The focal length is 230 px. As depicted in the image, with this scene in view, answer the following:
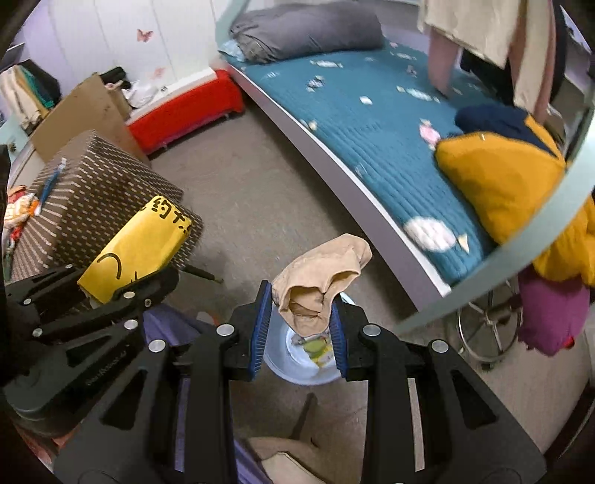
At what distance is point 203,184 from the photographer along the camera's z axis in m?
1.143

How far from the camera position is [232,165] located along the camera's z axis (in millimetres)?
1191

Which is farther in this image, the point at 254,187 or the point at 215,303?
the point at 254,187

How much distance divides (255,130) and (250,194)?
21.40 inches

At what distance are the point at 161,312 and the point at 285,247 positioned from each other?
57.0 centimetres

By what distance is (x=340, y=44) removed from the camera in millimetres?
975

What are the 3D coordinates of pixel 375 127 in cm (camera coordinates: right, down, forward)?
(21.3, -28.6, 56.8)

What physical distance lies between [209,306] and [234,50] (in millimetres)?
1527

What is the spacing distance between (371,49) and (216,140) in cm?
116.0

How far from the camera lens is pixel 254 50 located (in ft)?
2.941

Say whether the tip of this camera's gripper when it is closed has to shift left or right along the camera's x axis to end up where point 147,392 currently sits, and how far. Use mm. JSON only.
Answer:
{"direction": "left", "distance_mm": 44}

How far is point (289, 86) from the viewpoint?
30.81 inches

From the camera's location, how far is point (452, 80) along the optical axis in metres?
0.780

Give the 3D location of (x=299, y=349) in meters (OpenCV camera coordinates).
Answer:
(0.003, 0.369, 0.649)

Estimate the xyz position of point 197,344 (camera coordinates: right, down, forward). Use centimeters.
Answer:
(-3.5, 3.9, 6.7)

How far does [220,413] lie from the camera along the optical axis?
4.1 centimetres

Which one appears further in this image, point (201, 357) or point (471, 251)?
point (471, 251)

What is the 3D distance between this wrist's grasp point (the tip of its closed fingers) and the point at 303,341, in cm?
59.7

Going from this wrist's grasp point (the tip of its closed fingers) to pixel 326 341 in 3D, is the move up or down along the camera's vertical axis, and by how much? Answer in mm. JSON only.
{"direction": "down", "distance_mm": 303}

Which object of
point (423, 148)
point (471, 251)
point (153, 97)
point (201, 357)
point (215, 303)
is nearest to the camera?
point (201, 357)

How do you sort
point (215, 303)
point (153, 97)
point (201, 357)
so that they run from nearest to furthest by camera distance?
point (201, 357) → point (215, 303) → point (153, 97)

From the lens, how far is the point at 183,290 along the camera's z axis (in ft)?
2.751

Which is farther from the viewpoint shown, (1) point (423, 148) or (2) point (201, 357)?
(1) point (423, 148)

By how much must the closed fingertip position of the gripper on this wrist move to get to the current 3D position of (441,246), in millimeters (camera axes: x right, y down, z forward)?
(254, -7, 226)

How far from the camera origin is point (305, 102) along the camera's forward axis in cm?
68.6

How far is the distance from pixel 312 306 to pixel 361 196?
0.435m

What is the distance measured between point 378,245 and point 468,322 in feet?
1.728
